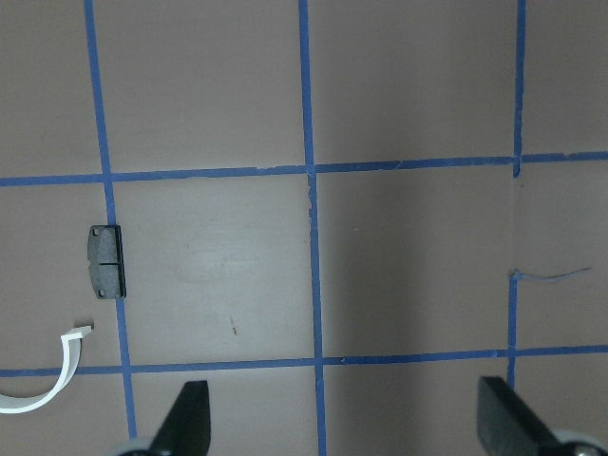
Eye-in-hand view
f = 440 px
Estimate the distance between the camera and point (73,119).
A: 317 millimetres
B: 503 millimetres
C: 200 millimetres
B: 503 millimetres
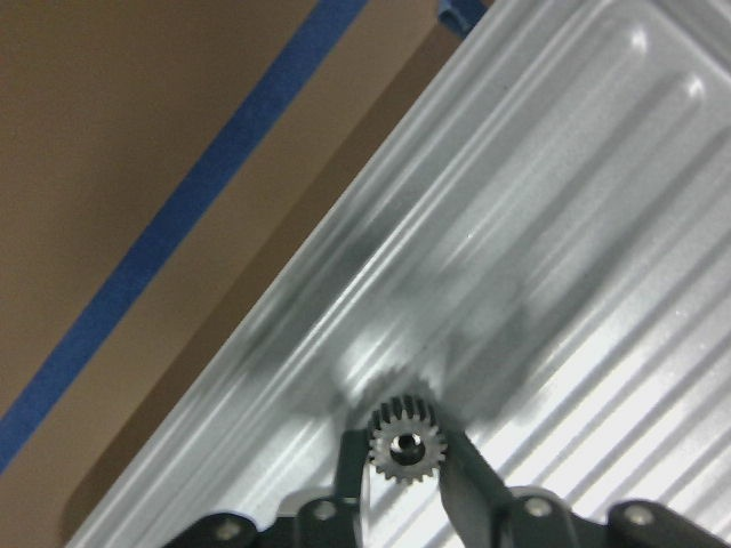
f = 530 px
Estimate the distance between the camera and point (125,89).
A: 92 millimetres
B: 213 millimetres
C: 140 millimetres
C: 140 millimetres
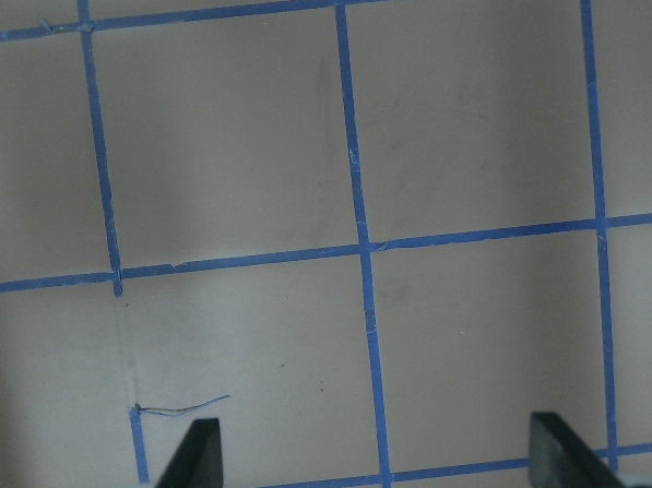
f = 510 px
Estimate the distance between the camera and point (525,79).
A: 947 millimetres
B: 489 millimetres
C: 3548 millimetres
D: 1833 millimetres
B: 489 millimetres
